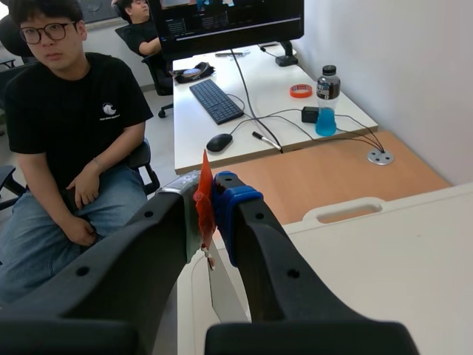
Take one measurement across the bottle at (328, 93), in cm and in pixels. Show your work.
Real size: about 22.6 cm
Edges: (327, 135), (329, 65)
Size in the image = sqrt((329 - 327)^2 + (135 - 65)^2) = 70 px
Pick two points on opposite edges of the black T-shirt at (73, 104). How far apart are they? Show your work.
Real size: about 49.0 cm
Edges: (16, 151), (125, 63)
Size in the image = sqrt((125 - 16)^2 + (151 - 63)^2) = 140 px
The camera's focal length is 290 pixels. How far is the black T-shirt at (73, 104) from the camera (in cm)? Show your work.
Distance from the camera = focal length * real size / size in the image = 290 * 49.0 / 140 = 101.5 cm
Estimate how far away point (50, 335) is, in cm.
4.2
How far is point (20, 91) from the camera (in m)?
0.939
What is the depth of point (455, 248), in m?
0.385
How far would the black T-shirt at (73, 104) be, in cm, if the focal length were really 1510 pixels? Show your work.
Distance from the camera = focal length * real size / size in the image = 1510 * 49.0 / 140 = 528.5 cm
